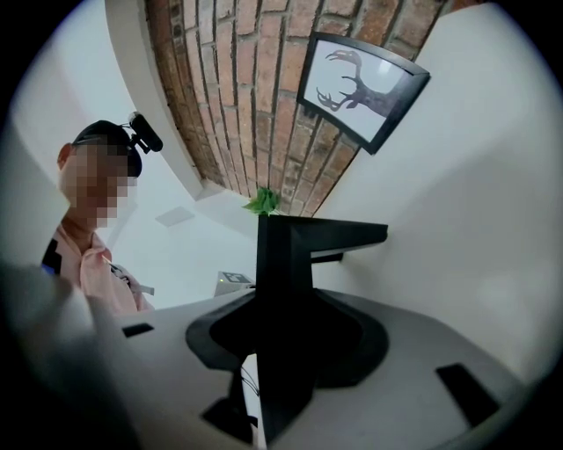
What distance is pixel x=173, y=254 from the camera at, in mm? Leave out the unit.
689
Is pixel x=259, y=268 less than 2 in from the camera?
no
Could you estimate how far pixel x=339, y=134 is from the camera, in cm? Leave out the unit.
26.7
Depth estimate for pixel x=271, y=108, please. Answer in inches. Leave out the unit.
10.6
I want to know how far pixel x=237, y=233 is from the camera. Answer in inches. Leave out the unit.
26.6
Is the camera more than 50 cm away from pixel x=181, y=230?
yes
